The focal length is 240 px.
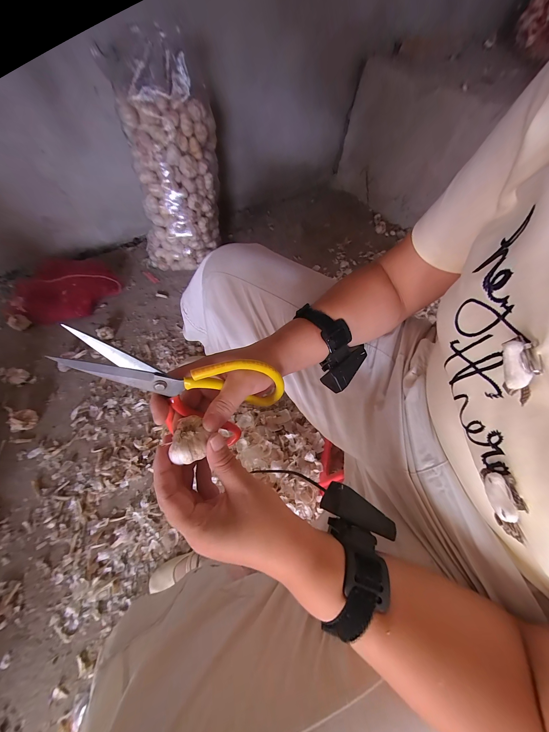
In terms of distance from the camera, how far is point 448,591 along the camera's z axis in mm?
199

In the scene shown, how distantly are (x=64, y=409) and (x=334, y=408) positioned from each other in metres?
0.874

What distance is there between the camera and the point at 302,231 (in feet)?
3.925

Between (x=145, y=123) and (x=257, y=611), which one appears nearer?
(x=257, y=611)

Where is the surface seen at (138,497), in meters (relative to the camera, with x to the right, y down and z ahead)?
(-0.381, 0.369, 0.665)

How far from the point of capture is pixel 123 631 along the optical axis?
34.9 centimetres

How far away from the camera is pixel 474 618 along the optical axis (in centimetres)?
18.3

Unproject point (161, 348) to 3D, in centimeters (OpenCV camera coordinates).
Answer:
(-41.7, -6.3, 87.8)

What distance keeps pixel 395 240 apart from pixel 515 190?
1.185 metres

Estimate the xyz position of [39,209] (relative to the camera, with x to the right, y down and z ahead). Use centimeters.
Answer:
(-90.6, -60.4, 91.8)

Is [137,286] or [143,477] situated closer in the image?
[143,477]

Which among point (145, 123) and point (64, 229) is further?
point (64, 229)

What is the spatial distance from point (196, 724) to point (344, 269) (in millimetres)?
1192

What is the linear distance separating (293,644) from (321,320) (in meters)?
0.313

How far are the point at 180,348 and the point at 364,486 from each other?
2.516 feet

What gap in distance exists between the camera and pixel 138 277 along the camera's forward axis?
3.517 feet

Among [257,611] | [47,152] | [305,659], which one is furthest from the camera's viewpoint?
[47,152]

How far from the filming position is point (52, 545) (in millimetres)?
610

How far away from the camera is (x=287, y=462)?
25.28 inches

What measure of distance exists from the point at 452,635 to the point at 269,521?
155mm

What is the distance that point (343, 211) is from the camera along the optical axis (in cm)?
123.6

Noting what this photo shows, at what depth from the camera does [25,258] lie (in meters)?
0.999

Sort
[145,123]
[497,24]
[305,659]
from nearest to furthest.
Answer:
[305,659] < [145,123] < [497,24]
